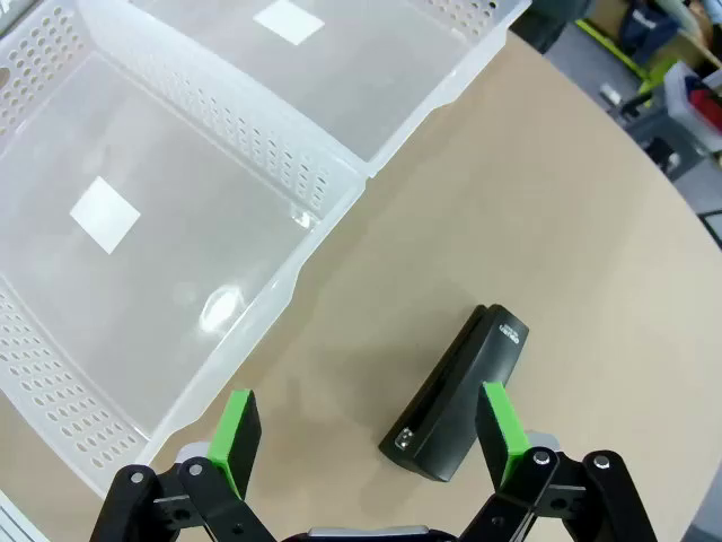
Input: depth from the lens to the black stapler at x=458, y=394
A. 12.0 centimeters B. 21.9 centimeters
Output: B. 21.9 centimeters
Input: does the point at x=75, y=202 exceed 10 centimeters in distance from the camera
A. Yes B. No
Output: A. Yes
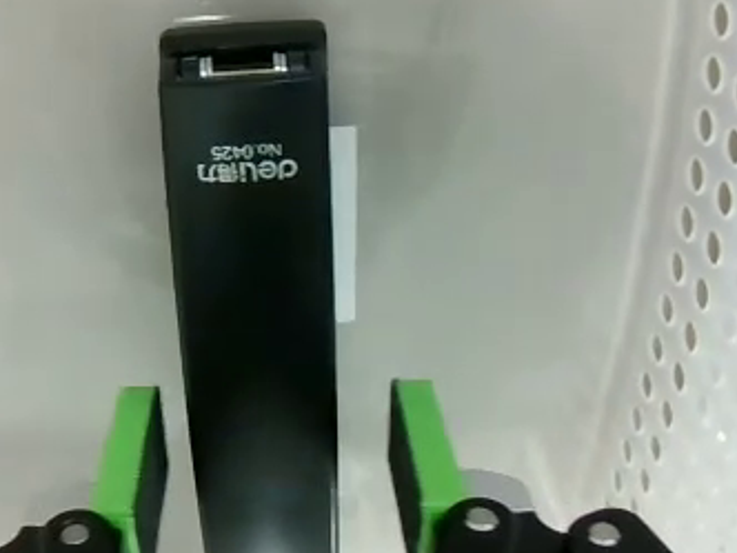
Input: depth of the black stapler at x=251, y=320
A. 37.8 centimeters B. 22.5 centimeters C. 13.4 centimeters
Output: C. 13.4 centimeters
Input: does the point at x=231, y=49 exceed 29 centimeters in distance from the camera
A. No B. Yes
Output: A. No
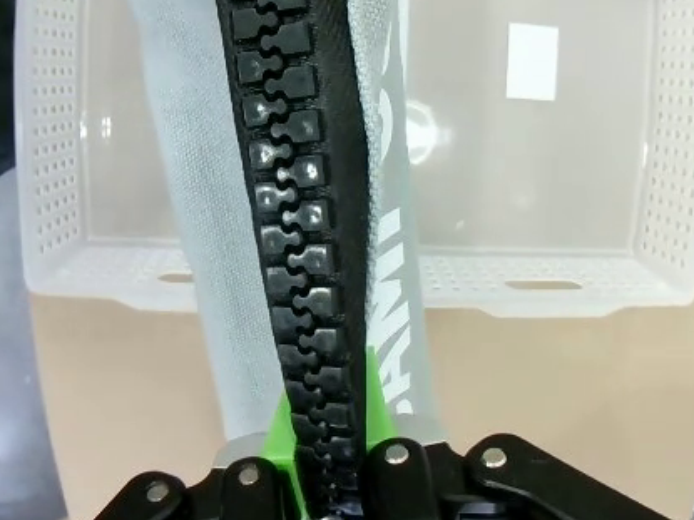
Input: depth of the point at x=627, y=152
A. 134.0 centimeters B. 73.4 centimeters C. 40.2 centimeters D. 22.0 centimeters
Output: C. 40.2 centimeters
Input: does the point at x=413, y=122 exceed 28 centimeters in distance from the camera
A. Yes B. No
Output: A. Yes
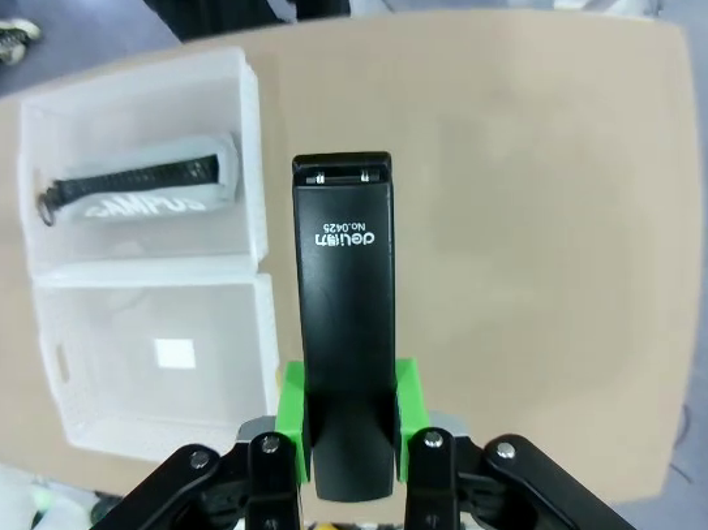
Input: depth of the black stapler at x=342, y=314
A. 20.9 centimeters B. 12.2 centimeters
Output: B. 12.2 centimeters
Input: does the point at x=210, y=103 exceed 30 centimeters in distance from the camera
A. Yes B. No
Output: A. Yes
